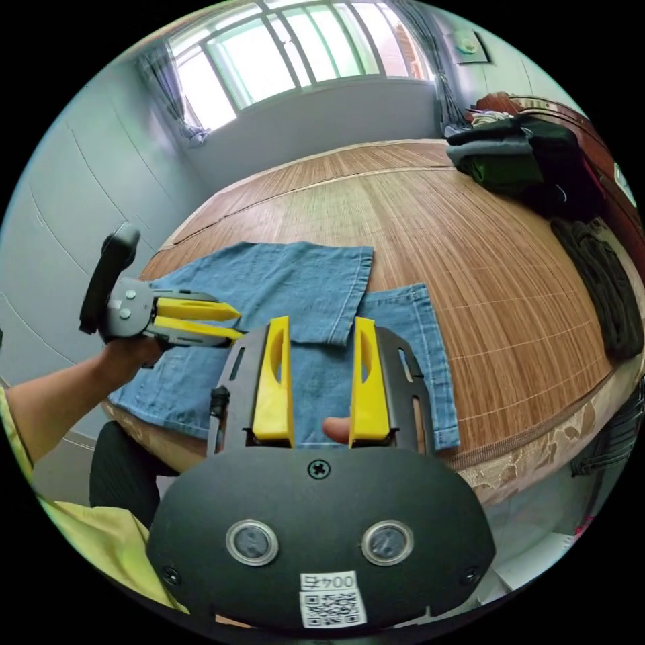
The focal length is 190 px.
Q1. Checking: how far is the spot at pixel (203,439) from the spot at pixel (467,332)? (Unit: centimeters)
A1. 41.3

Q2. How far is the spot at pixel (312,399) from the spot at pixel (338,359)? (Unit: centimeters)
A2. 6.2

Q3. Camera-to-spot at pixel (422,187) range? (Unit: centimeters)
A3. 44.0

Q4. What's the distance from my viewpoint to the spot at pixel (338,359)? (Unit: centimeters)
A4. 24.4

